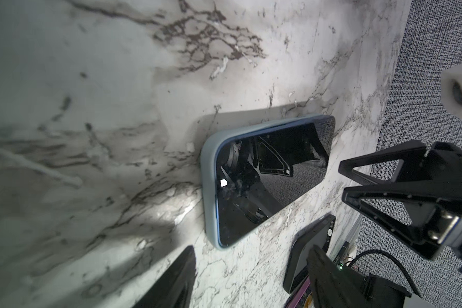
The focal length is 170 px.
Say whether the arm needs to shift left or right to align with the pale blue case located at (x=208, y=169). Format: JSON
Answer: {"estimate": "left"}
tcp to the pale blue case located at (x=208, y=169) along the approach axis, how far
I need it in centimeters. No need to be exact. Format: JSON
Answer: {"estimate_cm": 2}
